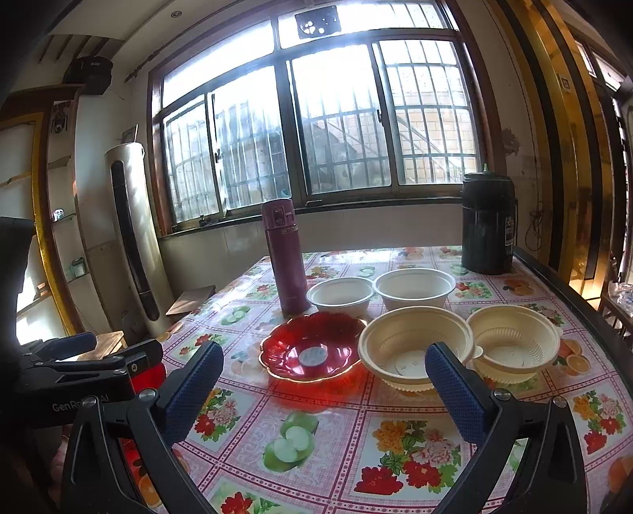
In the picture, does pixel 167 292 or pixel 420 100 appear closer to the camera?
pixel 420 100

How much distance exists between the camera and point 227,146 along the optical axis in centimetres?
161.0

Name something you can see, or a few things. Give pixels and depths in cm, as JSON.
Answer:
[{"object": "dark jug", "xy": [489, 225], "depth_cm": 47.4}, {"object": "larger", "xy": [414, 287], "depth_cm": 46.6}, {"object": "maroon flask", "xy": [285, 257], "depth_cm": 45.3}]

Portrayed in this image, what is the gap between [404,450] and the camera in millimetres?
181

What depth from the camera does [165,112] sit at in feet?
5.014

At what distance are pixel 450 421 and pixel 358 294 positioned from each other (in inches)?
12.35

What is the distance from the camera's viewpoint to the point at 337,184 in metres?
1.601

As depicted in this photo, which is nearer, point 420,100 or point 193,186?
point 420,100

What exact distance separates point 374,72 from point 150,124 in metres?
1.932

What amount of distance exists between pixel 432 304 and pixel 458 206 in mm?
1133

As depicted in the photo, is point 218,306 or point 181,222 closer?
point 218,306

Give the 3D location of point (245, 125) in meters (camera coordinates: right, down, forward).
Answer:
(-0.580, -1.102, 1.518)

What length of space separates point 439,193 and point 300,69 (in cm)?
129.8

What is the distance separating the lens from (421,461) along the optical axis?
16.3cm

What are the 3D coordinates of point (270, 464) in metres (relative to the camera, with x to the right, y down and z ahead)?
(-0.052, 0.191, 0.183)

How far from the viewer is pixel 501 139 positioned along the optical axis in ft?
3.230

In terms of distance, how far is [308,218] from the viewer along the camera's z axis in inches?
58.03

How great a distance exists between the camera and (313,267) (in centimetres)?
73.3
